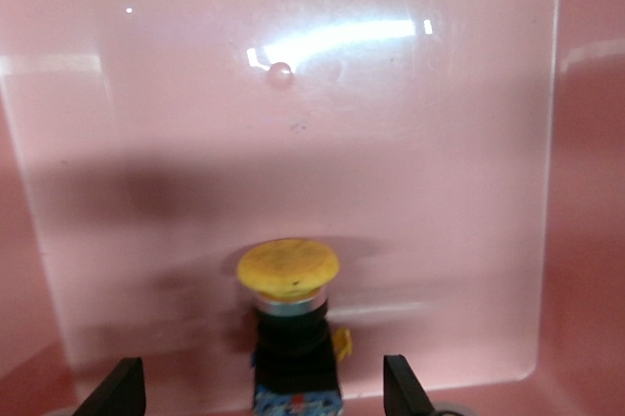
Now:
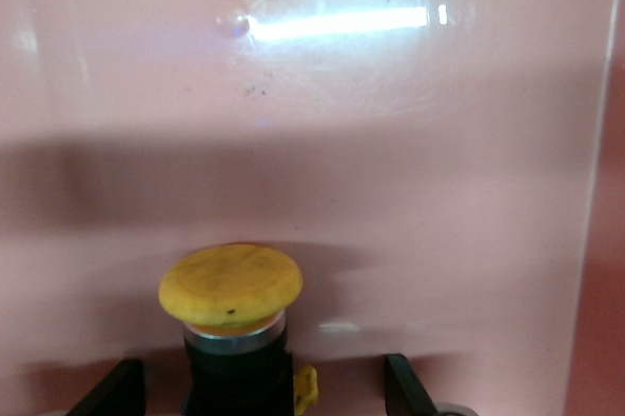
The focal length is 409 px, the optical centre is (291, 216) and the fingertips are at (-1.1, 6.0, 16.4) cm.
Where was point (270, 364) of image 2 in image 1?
[317, 324]
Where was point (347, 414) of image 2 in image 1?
[371, 367]
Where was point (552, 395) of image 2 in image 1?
[526, 348]
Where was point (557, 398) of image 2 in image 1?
[530, 350]
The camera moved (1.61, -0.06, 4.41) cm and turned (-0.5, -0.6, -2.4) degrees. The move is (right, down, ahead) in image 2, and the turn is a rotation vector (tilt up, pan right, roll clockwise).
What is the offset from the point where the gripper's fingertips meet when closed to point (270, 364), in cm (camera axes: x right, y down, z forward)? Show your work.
Match in image 1: (317, 324)
Lens distortion: small
Without the rotation = (317, 324) rotated by (0.5, 0.6, 2.4) degrees = (317, 321)
Shift in x = 317 - 270 = 47 px
Pixels from centre = 317 - 291 = 26 px
Depth = (focal length × move right - pixels from centre × move ahead) / shift = (409 × 1.61 - 26 × 4.41) / 47 = (658.49 - 114.66) / 47 = 543.83 / 47 = 11.6 cm
Right of the camera = (x - centre x) × depth / focal length = (270 - 291) × 11.6 / 409 = -0.6 cm
Down from the camera = (y - centre y) × depth / focal length = (364 - 216) × 11.6 / 409 = 4.2 cm
From the fingertips = (right, down, depth) - fingertips = (-0.6, 4.2, 11.6) - (-1.1, 6.0, 16.4) = (0.5, -1.8, -4.8) cm
Between the fingers? no
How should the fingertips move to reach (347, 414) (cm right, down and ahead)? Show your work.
Match in image 1: (371, 367)
Lens distortion: small
Without the rotation = (371, 367) rotated by (0.5, 0.6, 2.4) degrees = (369, 367)
Shift in y = 367 - 414 = -47 px
Pixels from centre = 367 - 216 = 151 px
Depth = (focal length × move down - pixels from centre × move ahead) / shift = (409 × (-0.06) - 151 × 4.41) / (-47) = (-24.54 - 665.91) / (-47) = -690.45 / (-47) = 14.7 cm
Right of the camera = (x - centre x) × depth / focal length = (347 - 291) × 14.7 / 409 = 2.0 cm
Down from the camera = (y - centre y) × depth / focal length = (414 - 216) × 14.7 / 409 = 7.1 cm
From the fingertips = (right, down, depth) - fingertips = (2.0, 7.1, 14.7) - (-1.1, 6.0, 16.4) = (3.1, 1.1, -1.7) cm
Between the fingers? maybe
